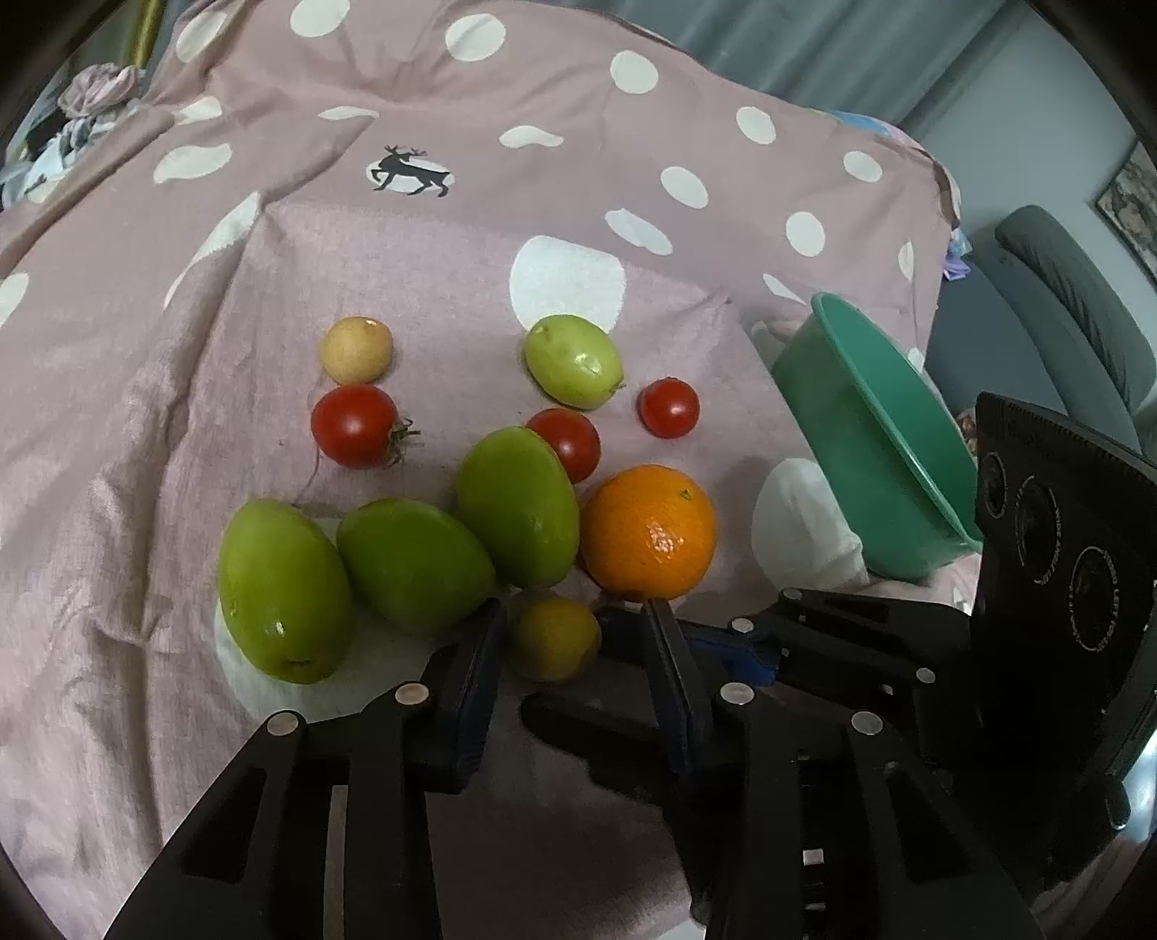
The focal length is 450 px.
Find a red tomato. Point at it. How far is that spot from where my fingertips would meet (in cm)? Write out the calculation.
Where the fingertips would meet: pixel (574, 610), depth ≈ 13.1 cm
Red tomato: pixel (568, 432), depth ≈ 15.4 cm
Forward = object depth - fingertip depth = 15.4 - 13.1 = 2.3 cm
Right of the fingertips ≈ -0.2 cm
Down from the fingertips ≈ -5.6 cm
Straight-line distance = √(forward² + right² + down²) = √(2.3² + (-0.2)² + (-5.6)²) = 6.1 cm
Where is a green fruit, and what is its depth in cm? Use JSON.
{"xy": [283, 586], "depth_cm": 8.2}
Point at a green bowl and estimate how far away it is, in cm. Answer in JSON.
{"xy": [897, 465], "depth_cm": 16.7}
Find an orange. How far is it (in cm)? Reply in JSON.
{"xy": [649, 523], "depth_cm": 13.0}
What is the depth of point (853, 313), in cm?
26.8
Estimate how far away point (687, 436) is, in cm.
20.8
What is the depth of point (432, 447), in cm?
15.4
